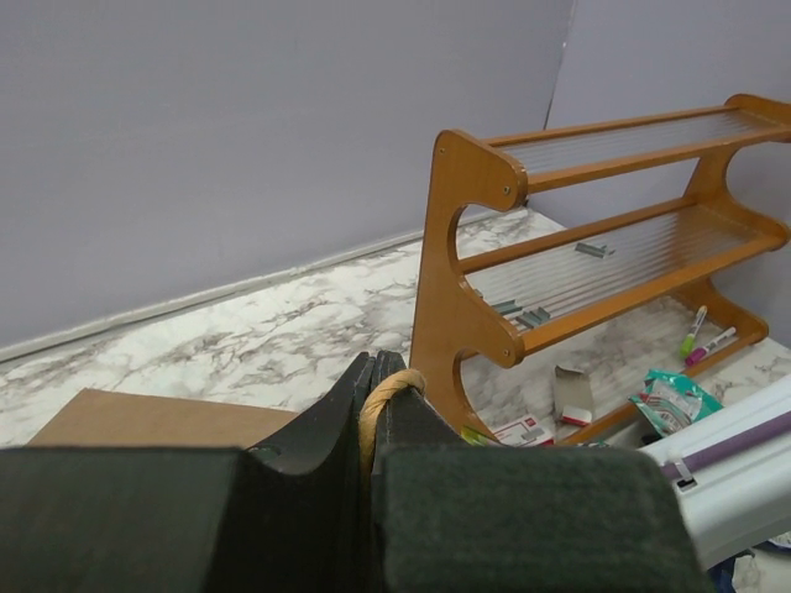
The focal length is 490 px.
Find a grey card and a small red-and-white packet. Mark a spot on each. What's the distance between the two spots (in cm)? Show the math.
Grey card: pixel (571, 393), depth ≈ 58.1 cm
Small red-and-white packet: pixel (518, 430), depth ≈ 51.6 cm
Difference across the image ≈ 8.4 cm
Depth difference = 58.1 − 51.6 = 6.5 cm
Total distance = √(difference across the image² + depth difference²) = √(8.4² + 6.5²) = 10.6 cm
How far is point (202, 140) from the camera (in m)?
0.604
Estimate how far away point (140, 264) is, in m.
0.643
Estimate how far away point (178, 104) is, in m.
0.568
